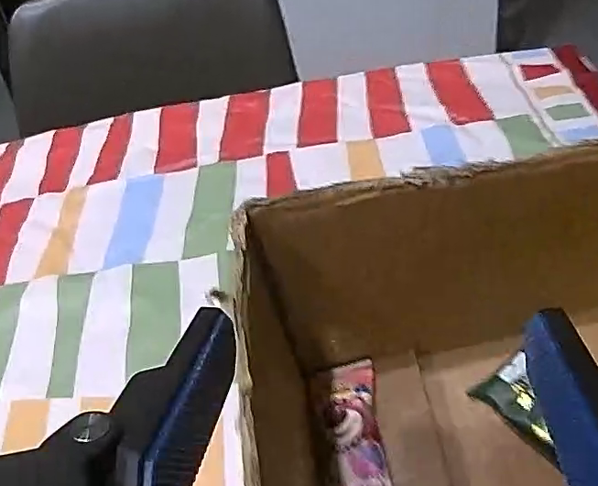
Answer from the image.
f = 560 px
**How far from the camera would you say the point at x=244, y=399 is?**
about 172 mm

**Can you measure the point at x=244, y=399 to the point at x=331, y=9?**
about 1258 mm

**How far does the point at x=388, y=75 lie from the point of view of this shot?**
about 554 mm

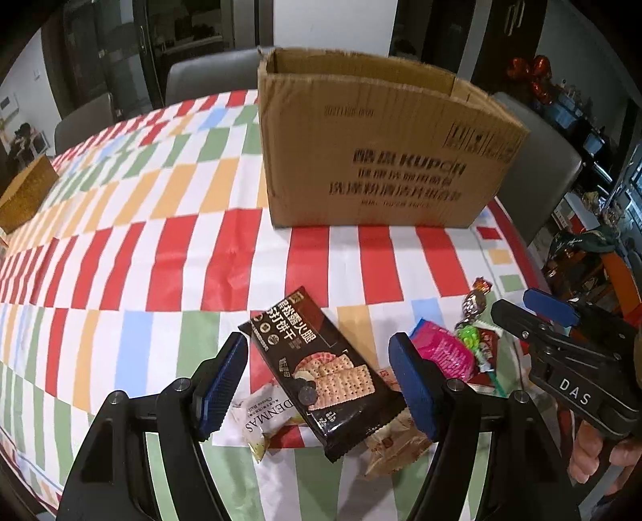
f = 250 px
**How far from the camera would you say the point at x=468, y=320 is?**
about 192 mm

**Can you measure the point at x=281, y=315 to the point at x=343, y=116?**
about 145 mm

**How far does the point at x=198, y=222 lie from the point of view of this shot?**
about 241 mm

